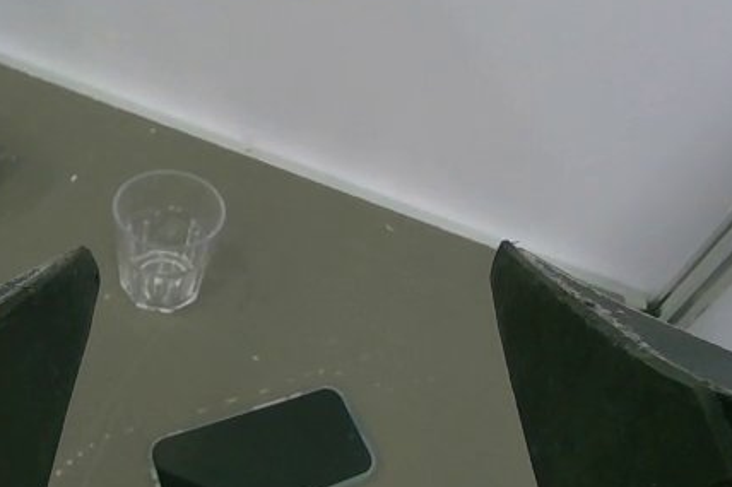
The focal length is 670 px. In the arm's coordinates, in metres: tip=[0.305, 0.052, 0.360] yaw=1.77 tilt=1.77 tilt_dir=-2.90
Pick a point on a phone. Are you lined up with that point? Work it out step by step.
Phone: pixel (240, 469)
Spot straight below the gripper: below the picture
Error right in the picture ≈ 0.032 m
Error up in the picture ≈ 0.127 m
Picture right, in the arm's axes = (cos(yaw), sin(yaw)) = (cos(1.77), sin(1.77)) = (-0.198, 0.980)
Picture up, in the arm's axes = (-sin(yaw), cos(yaw)) = (-0.980, -0.198)
Move = error right · picture right + error up · picture up = 0.032 · (-0.198, 0.980) + 0.127 · (-0.980, -0.198) = (-0.131, 0.006) m
Target = tip + move = (0.305, 0.052) + (-0.131, 0.006) = (0.174, 0.058) m
Length of the move = √((-0.131)² + 0.006²) = 0.131 m
Lined up (within 0.02 m)? 0.131 ≥ 0.02, so no
